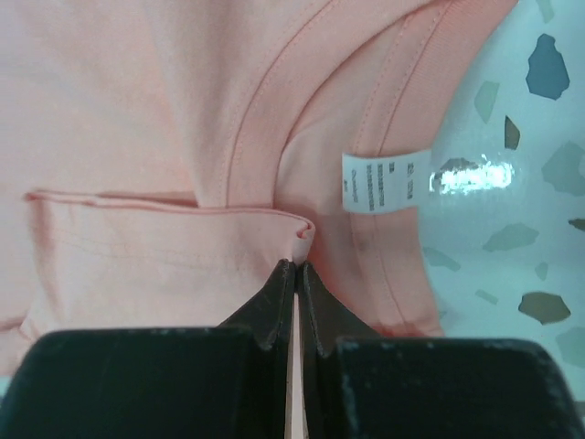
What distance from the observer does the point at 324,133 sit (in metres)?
0.142

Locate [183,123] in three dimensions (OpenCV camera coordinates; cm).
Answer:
(-4.6, -4.0, 14.0)

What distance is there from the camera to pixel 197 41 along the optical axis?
0.421 feet

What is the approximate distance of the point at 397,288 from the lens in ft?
0.543

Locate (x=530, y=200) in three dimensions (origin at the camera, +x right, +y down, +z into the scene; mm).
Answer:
(91, -10, 141)

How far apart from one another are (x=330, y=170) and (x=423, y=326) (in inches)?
3.43

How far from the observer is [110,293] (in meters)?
0.197

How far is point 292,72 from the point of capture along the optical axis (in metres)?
0.137

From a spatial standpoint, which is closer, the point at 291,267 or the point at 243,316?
the point at 243,316

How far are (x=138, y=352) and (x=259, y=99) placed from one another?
0.409 ft

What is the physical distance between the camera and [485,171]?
0.460 feet

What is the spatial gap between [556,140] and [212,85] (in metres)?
0.129

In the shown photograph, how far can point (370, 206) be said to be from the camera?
14.7 centimetres

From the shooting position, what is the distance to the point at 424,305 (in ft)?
0.548

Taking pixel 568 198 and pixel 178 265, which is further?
pixel 178 265

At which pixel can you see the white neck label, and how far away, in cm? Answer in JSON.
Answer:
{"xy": [386, 180], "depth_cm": 13.9}

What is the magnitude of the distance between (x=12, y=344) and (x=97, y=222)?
14.0 cm
